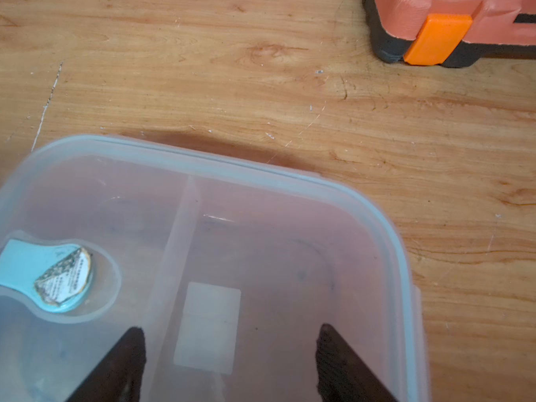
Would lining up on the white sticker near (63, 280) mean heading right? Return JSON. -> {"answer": false}
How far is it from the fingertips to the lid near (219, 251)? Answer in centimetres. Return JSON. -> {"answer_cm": 9.1}
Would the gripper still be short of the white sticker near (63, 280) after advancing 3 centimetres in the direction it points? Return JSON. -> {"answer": true}
